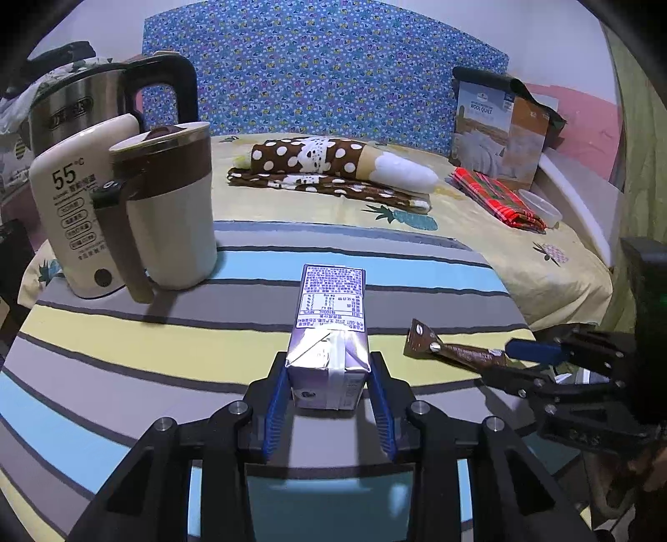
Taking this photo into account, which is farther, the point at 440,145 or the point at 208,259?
the point at 440,145

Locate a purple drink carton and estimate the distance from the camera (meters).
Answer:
(329, 334), 0.115 meters

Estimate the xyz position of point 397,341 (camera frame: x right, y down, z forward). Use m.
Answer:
(0.051, 0.037, 0.190)

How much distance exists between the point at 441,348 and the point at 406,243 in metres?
0.158

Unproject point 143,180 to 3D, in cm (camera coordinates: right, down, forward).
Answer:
(-12.2, -7.3, 12.2)

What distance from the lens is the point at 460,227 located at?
53.5cm

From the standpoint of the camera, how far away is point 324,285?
0.137 metres

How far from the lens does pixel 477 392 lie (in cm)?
15.9

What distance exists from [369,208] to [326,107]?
82.2 centimetres

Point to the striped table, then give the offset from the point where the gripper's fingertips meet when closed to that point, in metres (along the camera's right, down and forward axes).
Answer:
(125,342), offset (-0.163, 0.005, 0.022)

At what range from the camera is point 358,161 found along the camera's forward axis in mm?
532

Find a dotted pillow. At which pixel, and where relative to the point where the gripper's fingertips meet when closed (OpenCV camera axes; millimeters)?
[334,167], offset (7, -325, 418)

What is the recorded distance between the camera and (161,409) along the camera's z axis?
0.125 meters

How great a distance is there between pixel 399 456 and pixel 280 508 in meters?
0.087

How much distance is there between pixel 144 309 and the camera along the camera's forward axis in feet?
0.592

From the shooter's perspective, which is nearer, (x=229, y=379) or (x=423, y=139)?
(x=229, y=379)

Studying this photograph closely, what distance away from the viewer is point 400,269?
25.6 cm

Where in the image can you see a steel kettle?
(84, 109)

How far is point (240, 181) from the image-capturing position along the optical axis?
547mm

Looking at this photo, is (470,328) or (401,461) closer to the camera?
(401,461)

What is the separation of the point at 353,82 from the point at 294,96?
28.3cm
